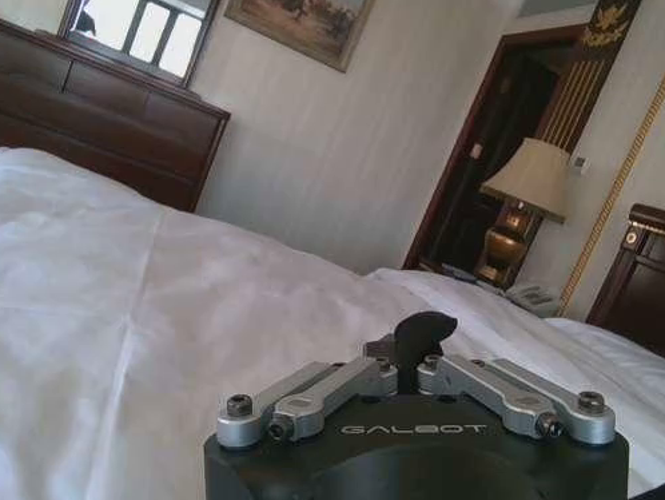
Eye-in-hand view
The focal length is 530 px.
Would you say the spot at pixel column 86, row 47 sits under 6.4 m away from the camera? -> Yes.
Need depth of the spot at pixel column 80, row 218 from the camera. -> The spot at pixel column 80, row 218 lies at roughly 0.9 m from the camera.
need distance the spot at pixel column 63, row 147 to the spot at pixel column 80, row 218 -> Going straight from the spot at pixel column 63, row 147 to the spot at pixel column 80, row 218 covers 1.9 m.
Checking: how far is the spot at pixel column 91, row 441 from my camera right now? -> The depth of the spot at pixel column 91, row 441 is 0.4 m.
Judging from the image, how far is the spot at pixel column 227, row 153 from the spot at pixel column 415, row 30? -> The vector from the spot at pixel column 227, row 153 to the spot at pixel column 415, row 30 has a length of 1.5 m.
